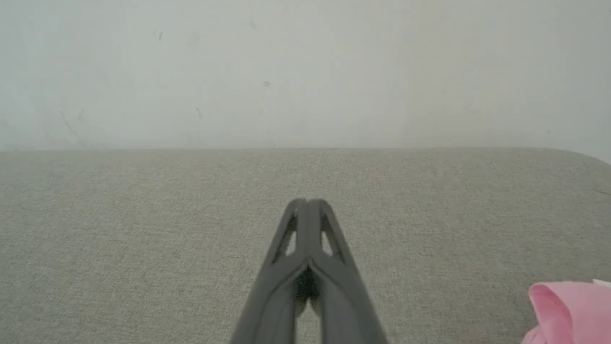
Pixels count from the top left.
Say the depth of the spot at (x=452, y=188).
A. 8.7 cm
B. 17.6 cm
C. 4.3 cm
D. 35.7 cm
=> D. 35.7 cm
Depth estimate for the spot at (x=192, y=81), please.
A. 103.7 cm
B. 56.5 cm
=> B. 56.5 cm
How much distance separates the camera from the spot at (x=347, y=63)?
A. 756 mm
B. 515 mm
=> B. 515 mm
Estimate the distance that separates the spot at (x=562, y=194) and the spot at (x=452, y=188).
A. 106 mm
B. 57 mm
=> A. 106 mm
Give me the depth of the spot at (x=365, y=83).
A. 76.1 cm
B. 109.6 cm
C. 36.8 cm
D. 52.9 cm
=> D. 52.9 cm
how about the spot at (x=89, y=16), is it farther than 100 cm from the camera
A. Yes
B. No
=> B. No
